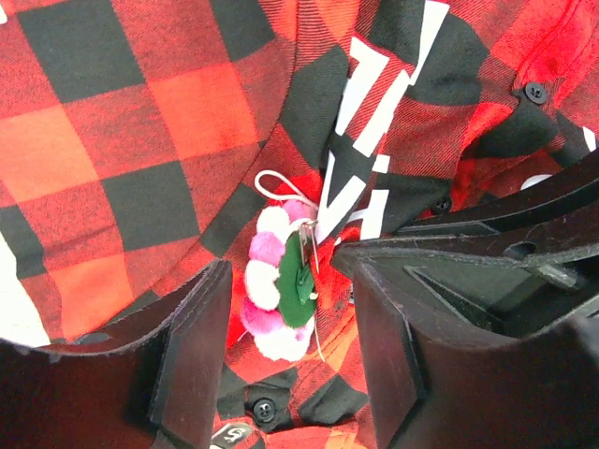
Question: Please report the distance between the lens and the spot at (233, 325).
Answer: Approx. 184 mm.

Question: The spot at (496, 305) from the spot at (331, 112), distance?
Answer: Approx. 103 mm.

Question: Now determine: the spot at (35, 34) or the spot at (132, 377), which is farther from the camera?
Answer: The spot at (35, 34).

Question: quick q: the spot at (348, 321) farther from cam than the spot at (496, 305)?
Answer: Yes.

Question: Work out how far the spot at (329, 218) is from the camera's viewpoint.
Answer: Approx. 165 mm.

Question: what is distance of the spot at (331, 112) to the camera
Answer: Approx. 151 mm.

